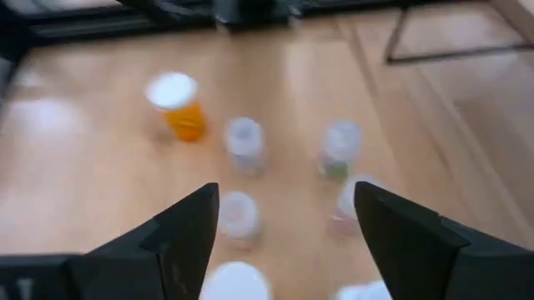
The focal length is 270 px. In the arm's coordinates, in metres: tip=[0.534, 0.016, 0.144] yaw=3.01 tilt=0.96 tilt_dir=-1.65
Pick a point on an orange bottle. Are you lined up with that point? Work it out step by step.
Orange bottle: pixel (177, 104)
Spot straight below the gripper: (289, 267)
Gap right in the picture ≈ -0.100 m
Gap up in the picture ≈ 0.131 m
Picture right, in the arm's axes = (cos(yaw), sin(yaw)) = (cos(3.01), sin(3.01)) = (-0.991, 0.131)
Picture up, in the arm's axes = (-sin(yaw), cos(yaw)) = (-0.131, -0.991)
Move = gap right × picture right + gap up × picture up = -0.100 × (-0.991, 0.131) + 0.131 × (-0.131, -0.991) = (0.082, -0.143) m
Target = tip + move = (0.534, 0.016) + (0.082, -0.143) = (0.616, -0.127) m
Length of the move = √(0.082² + (-0.143)²) = 0.165 m
Lined up (within 0.02 m)? 0.165 ≥ 0.02, so no
